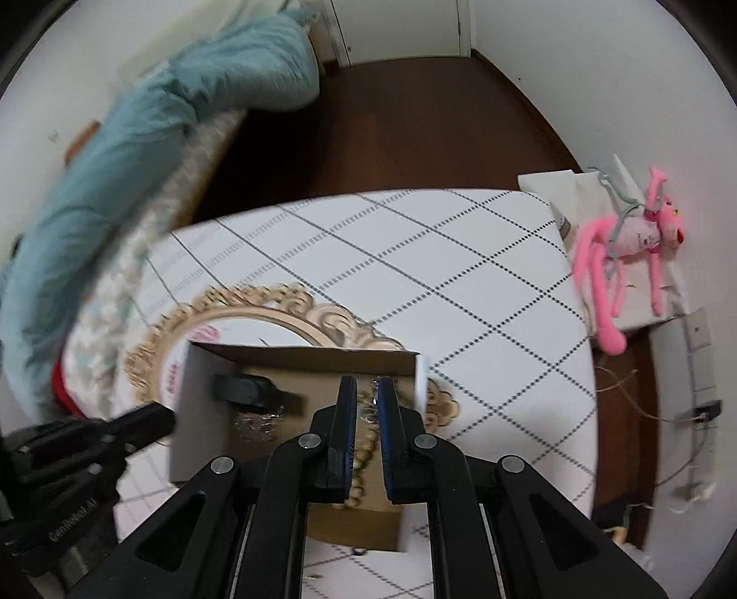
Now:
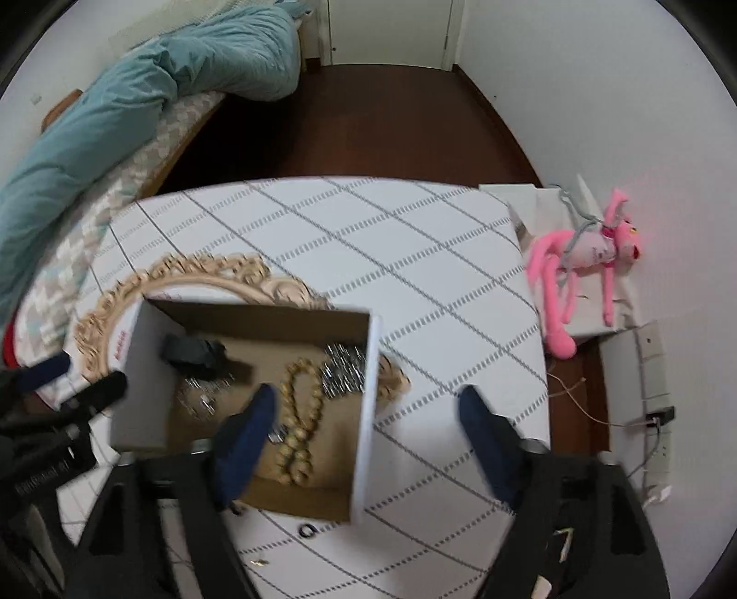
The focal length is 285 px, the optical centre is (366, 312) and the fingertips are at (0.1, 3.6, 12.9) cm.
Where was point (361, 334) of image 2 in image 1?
[409, 368]
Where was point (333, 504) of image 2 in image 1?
[385, 531]
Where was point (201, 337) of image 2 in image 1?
[252, 372]
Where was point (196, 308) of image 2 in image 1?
[242, 349]
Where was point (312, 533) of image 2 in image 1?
[364, 551]
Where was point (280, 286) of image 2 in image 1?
[326, 316]
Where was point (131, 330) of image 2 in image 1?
[182, 364]
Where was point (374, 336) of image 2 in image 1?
[421, 371]
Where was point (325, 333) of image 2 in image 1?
[373, 366]
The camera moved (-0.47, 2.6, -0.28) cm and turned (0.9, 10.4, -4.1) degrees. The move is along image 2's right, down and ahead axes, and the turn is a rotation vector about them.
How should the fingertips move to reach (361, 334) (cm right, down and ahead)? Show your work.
In image 1: (409, 368)
Lens distortion: small
With the camera's turn undone = (409, 368) rotated by (-0.9, -10.4, 4.1) degrees = (353, 373)
Parallax in y = 373 - 334 = 39 px
Pixels from centre = 373 - 312 = 61 px
Depth = (focal length · move down - pixels from centre · move ahead) / parallax = (285 · 2.6 - 61 · (-0.28)) / 39 = (741 - (-17.08)) / 39 = 758.08 / 39 = 19.4 cm
Right of the camera = (x - centre x) · depth / focal length = (361 - 366) · 19.4 / 285 = -0.3 cm
Down from the camera = (y - centre y) · depth / focal length = (334 - 312) · 19.4 / 285 = 1.5 cm
Offset = (right, down, depth) - fingertips = (-0.3, 1.5, 19.4) - (0.1, 3.6, 12.9) = (-0.4, -2.1, 6.5) cm
Would the fingertips close on that exact spot? no
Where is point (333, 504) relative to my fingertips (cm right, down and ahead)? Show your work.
In image 1: (385, 531)
Lens distortion: too large to triangulate
Depth ≈ 14.7 cm
Right of the camera ≈ -2.1 cm
Down from the camera ≈ 12.0 cm
Offset = (right, down, depth) - fingertips = (-2.1, 12.0, 14.7) - (0.1, 3.6, 12.9) = (-2.2, 8.4, 1.8) cm
Would the fingertips close on that exact spot? no
